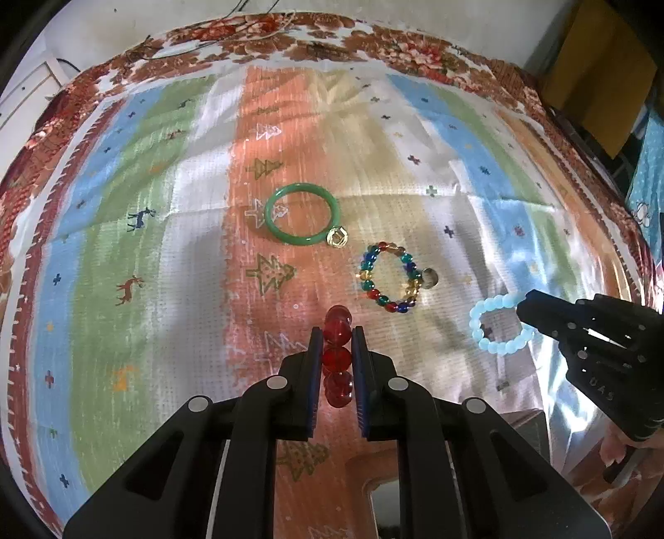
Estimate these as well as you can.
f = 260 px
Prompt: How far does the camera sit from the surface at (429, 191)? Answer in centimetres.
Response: 28.6 centimetres from the camera.

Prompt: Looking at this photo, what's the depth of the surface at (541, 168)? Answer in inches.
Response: Approximately 17.1 inches.

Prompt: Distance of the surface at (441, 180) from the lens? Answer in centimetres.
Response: Estimated at 30.0 centimetres.

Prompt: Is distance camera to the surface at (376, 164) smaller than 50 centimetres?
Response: Yes.

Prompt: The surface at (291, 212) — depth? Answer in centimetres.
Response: Approximately 24.6 centimetres.

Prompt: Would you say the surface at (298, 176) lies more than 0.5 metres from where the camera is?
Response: No.

